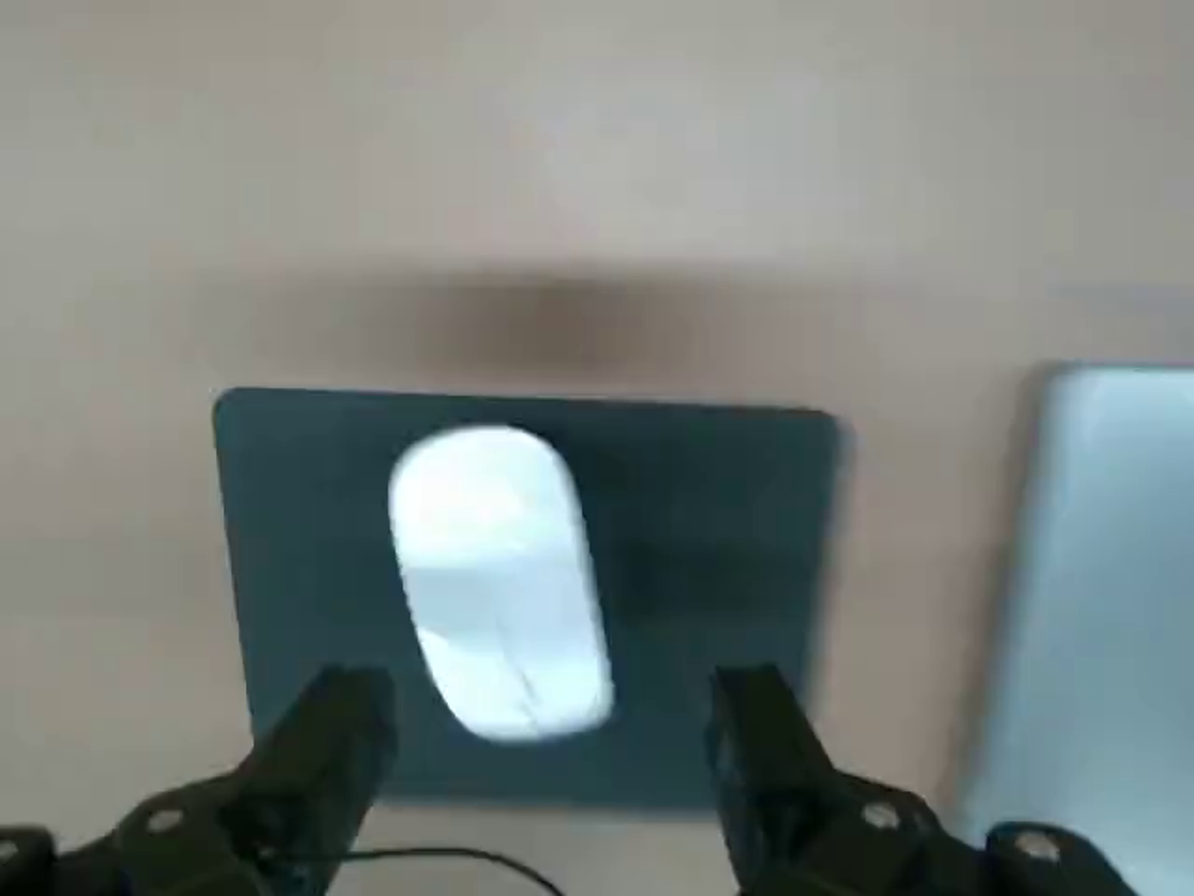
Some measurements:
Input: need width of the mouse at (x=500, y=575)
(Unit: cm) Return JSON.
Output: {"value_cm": 5.8}
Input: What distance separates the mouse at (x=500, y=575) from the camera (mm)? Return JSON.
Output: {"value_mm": 223}
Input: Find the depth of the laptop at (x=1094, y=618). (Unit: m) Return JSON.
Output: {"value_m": 0.241}
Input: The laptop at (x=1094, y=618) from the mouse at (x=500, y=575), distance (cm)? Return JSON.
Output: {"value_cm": 19.9}
